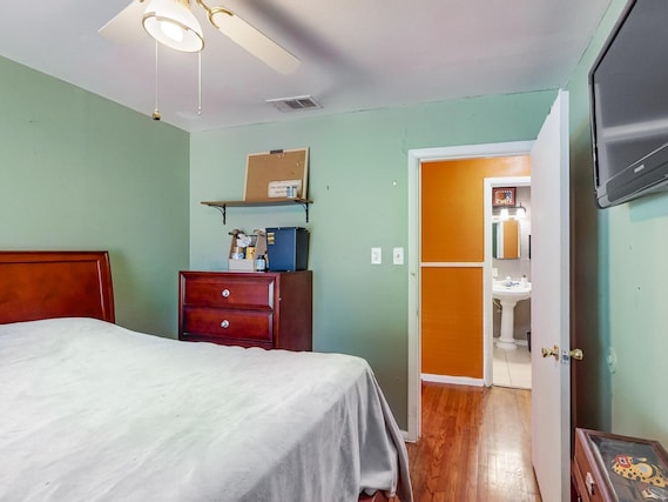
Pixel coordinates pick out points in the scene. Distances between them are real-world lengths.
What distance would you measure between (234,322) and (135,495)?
1.80 meters

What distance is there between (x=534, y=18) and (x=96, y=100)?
2.34 metres

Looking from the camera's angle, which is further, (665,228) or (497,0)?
(497,0)

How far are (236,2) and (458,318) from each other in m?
3.05

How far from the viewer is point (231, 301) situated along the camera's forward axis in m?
2.48

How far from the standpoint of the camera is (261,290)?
2395 millimetres

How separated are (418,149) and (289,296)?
4.09ft

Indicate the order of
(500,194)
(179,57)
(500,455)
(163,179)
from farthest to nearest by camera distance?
(500,194)
(163,179)
(500,455)
(179,57)

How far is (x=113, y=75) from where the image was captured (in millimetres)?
2063

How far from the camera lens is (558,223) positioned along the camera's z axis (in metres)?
1.55

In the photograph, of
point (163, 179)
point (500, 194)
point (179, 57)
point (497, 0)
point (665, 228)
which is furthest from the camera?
point (500, 194)

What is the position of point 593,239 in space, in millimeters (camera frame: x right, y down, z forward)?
(1129, -51, 1724)

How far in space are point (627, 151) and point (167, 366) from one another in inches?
64.1

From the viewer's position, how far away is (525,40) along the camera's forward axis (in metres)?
1.75

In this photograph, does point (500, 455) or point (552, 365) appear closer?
point (552, 365)

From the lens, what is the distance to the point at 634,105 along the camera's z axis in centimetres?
104

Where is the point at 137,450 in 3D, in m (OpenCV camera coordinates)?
(-0.43, 0.44, 0.84)

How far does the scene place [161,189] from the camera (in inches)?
109

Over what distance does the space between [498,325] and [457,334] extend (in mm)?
1770

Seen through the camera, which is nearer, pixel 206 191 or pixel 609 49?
pixel 609 49

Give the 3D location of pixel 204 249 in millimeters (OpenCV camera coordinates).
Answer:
(-1015, -9, 3019)

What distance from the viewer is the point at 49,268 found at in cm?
198

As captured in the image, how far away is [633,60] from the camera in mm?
1036
